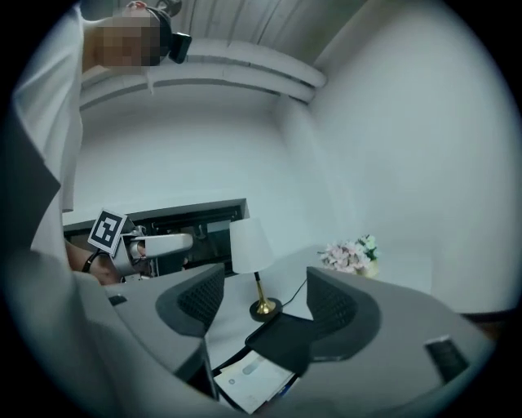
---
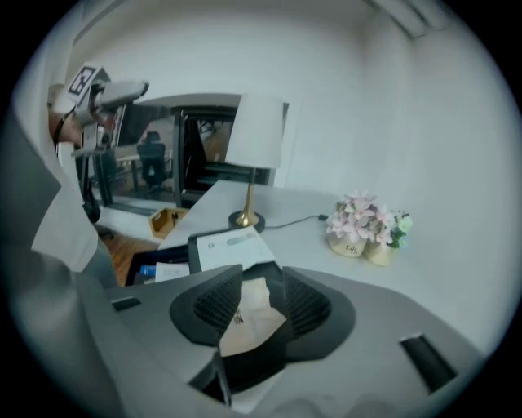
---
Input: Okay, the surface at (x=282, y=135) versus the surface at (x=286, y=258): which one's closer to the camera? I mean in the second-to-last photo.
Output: surface at (x=286, y=258)
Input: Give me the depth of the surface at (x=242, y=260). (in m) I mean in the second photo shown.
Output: 0.19
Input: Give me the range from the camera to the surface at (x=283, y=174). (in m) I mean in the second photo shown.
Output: 0.89
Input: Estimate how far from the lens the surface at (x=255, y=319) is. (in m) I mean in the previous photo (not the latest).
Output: 0.35
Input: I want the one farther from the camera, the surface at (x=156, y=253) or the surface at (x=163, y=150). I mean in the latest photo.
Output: surface at (x=163, y=150)
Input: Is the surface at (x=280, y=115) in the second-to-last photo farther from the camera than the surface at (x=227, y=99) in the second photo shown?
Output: yes
